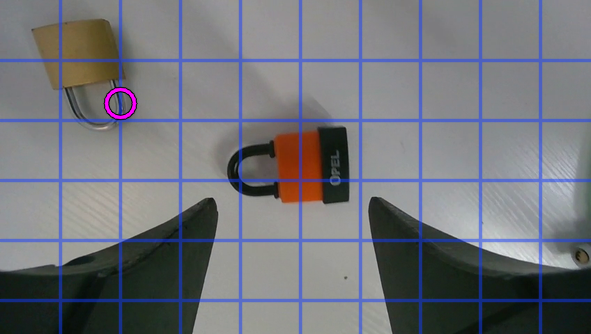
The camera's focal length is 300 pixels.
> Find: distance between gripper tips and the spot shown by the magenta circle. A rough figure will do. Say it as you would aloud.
One hundred fifteen millimetres
